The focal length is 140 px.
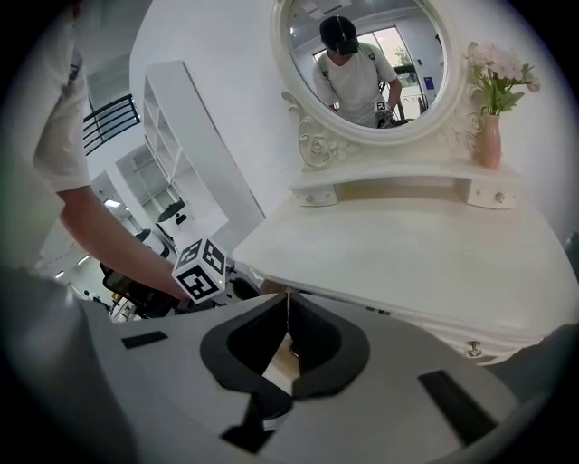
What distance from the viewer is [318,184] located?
0.42 m

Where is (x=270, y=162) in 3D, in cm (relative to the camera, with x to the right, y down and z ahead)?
(-10.0, -33.8, 65.9)

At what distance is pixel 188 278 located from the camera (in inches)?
6.97

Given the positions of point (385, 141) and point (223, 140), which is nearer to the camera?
point (385, 141)

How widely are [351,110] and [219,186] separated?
2.487ft

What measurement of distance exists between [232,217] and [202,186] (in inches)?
30.91

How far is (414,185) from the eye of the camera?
0.35m

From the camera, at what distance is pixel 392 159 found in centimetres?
34.3

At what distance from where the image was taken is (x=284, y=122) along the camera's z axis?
471 millimetres

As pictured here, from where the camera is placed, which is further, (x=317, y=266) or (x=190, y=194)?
(x=190, y=194)

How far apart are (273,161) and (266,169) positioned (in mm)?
82

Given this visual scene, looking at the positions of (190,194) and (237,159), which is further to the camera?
(190,194)

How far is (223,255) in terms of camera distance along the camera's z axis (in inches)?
9.77

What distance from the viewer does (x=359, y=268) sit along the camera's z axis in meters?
0.25

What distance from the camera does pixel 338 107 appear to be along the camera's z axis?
33.9 cm

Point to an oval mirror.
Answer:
(372, 62)

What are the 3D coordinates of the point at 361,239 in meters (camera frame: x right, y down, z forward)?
(0.165, 0.025, 0.299)

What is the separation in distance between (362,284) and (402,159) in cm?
38.6
